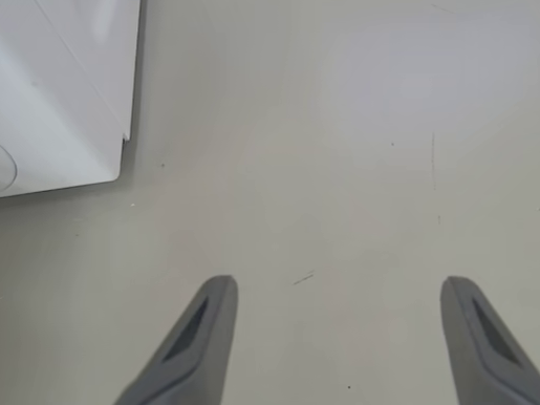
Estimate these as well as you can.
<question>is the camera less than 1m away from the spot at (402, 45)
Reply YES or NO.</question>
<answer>YES</answer>
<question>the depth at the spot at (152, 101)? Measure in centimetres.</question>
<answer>The depth is 44.3cm.</answer>
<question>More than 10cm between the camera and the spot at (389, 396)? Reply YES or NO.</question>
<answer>YES</answer>
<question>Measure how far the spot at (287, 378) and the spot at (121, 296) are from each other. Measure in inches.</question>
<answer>Straight line: 5.1in.</answer>
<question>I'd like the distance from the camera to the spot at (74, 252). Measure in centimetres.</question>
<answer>It's roughly 39.0cm from the lens.</answer>
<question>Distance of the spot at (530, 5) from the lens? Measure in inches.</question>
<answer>It's roughly 16.5in from the lens.</answer>
